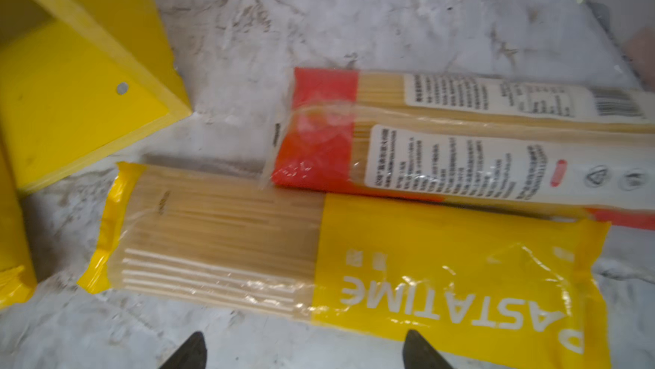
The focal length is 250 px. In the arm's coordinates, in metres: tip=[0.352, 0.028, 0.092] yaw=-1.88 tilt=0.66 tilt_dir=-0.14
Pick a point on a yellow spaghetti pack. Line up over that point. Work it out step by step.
Yellow spaghetti pack: at (339, 274)
Going straight down, the gripper lands at: (313, 313)
Gap right in the image ≈ 0.015 m
Gap up in the image ≈ 0.021 m
Image right, in the arm's axes = (cos(yaw), sin(yaw)) = (cos(-1.88), sin(-1.88)) = (-0.304, -0.953)
Image up, in the arm's axes = (-sin(yaw), cos(yaw)) = (0.953, -0.304)
Move = gap right * image right + gap up * image up = 0.015 * (-0.304, -0.953) + 0.021 * (0.953, -0.304) = (0.015, -0.021) m
Target = tip + move = (0.352, 0.028) + (0.015, -0.021) = (0.367, 0.007) m
Length of the move = sqrt(0.015^2 + (-0.021)^2) = 0.026 m
Lined up already (within 0.02 m)? 0.026 >= 0.02, so no
